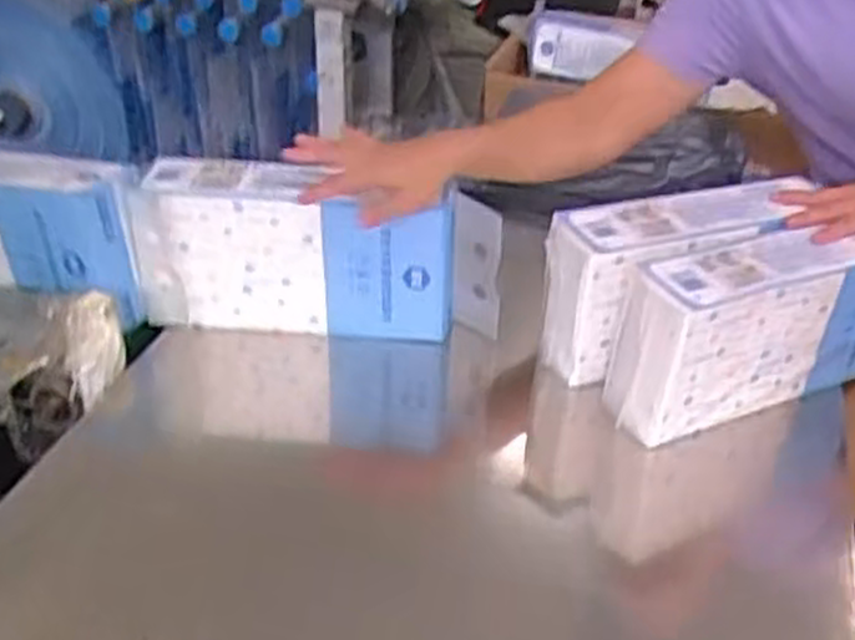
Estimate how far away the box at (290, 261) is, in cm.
97.6
